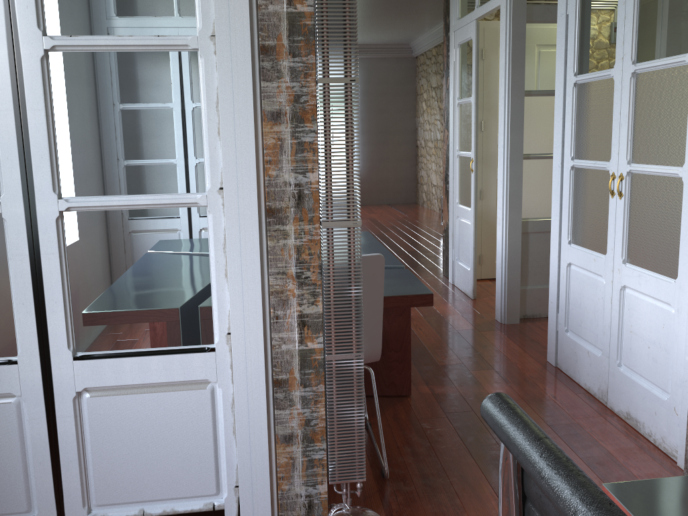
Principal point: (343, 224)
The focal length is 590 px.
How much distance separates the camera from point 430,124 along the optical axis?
34.4 ft

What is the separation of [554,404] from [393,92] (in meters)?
9.06

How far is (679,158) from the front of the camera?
233cm

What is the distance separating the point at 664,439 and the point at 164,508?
1.99 metres

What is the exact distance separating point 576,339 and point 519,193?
1.20 meters

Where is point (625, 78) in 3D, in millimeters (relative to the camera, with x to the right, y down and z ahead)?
(1249, -651, 2642)

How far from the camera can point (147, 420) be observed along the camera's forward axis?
176cm

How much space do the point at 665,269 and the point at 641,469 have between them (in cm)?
81

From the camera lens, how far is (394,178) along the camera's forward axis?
1158 cm

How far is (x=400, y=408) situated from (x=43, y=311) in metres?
1.82

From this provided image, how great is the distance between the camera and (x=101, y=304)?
5.59 ft

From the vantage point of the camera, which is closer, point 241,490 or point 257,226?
point 257,226

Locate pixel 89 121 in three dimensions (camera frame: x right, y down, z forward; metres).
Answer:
(-0.70, -0.28, 1.63)

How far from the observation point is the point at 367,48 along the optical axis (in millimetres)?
11072

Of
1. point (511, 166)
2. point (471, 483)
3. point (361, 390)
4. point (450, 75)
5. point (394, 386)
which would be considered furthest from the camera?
point (450, 75)

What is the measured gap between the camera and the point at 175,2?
1611mm

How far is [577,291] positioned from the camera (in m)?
3.16

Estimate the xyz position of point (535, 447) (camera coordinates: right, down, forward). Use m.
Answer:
(0.19, 0.22, 0.60)

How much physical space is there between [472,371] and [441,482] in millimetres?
1127

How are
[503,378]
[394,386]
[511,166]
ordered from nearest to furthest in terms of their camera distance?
[394,386] < [503,378] < [511,166]

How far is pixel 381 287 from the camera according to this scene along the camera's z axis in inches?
85.0

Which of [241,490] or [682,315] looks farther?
[682,315]

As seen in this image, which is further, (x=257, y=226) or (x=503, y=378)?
(x=503, y=378)
